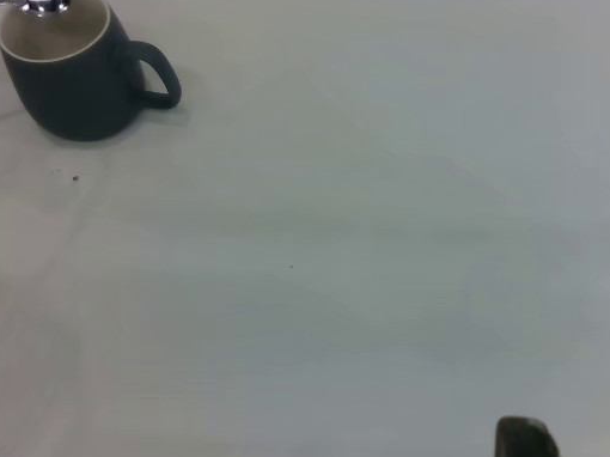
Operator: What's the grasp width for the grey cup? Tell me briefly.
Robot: The grey cup is approximately 0.09 metres in width.
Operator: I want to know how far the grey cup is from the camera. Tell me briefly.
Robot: In this image, the depth of the grey cup is roughly 0.52 metres.
